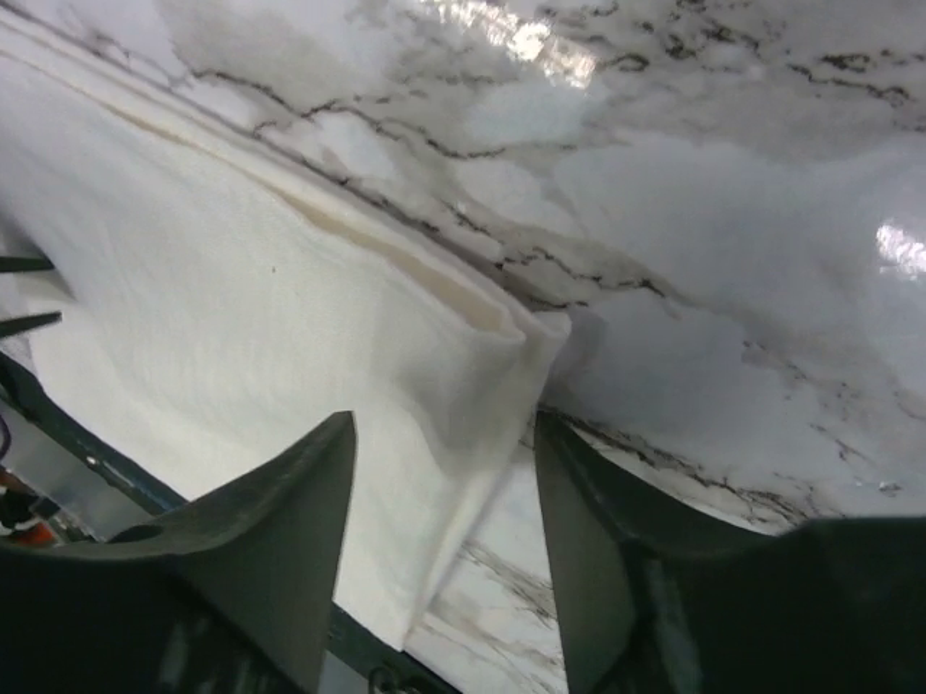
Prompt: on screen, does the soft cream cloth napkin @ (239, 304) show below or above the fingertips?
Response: above

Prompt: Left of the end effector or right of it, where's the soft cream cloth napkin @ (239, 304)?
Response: left

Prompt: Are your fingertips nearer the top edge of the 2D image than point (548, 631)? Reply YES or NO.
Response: YES

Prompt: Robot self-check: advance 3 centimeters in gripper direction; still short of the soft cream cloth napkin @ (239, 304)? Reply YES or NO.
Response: YES

